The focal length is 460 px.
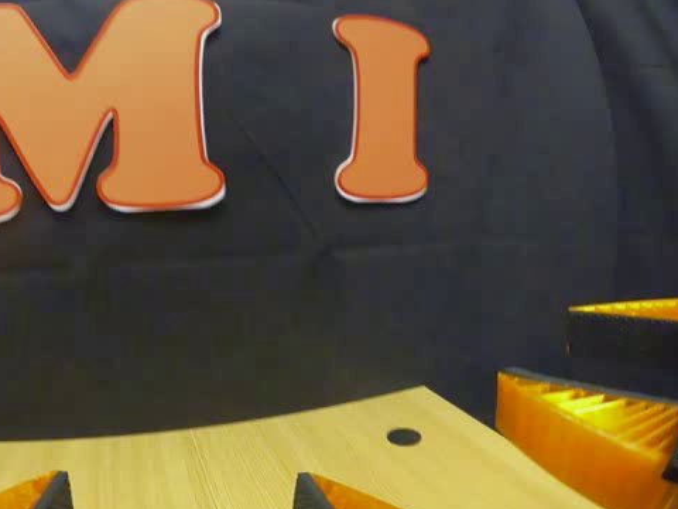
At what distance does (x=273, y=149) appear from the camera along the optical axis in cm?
55.7

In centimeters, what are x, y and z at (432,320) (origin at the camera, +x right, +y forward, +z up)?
(16.8, 76.2, -12.3)

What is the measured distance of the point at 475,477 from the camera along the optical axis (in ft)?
1.753

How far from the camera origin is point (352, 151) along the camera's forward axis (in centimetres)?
60.9

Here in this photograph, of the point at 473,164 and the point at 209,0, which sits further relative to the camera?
the point at 473,164

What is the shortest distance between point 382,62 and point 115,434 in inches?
29.19

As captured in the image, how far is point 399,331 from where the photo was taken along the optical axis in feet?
2.410

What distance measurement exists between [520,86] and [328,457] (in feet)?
2.563

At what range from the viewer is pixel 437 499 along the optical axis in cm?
48.9

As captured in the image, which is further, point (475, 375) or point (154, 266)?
point (475, 375)

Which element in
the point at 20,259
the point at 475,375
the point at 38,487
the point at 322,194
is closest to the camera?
the point at 38,487

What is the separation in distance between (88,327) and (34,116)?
12.34 inches

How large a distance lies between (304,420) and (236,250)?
13.05 inches

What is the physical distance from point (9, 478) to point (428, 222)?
756mm

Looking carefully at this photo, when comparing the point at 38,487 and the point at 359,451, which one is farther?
the point at 359,451

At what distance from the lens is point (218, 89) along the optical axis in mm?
505

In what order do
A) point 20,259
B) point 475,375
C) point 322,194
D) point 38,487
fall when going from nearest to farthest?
point 38,487
point 20,259
point 322,194
point 475,375

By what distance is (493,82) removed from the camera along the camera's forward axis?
0.716m

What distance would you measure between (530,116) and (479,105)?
0.145 metres

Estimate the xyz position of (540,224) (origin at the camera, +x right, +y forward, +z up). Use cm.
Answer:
(41.2, 83.5, 7.2)

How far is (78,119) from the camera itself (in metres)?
0.427

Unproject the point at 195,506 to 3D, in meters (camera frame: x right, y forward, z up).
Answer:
(-0.149, 0.442, -0.348)

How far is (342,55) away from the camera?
569mm
